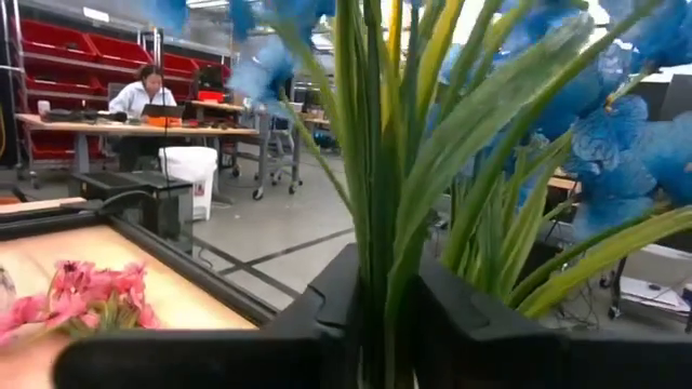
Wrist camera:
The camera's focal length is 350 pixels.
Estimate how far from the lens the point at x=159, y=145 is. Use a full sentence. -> The distance from the camera to the point at x=159, y=145 is 10.3 feet.
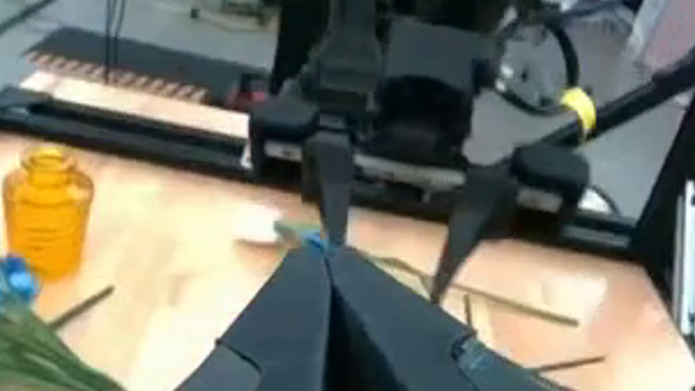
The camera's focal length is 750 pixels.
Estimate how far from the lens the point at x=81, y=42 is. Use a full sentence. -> The distance from the camera to the point at x=81, y=42 is 10.9 feet.
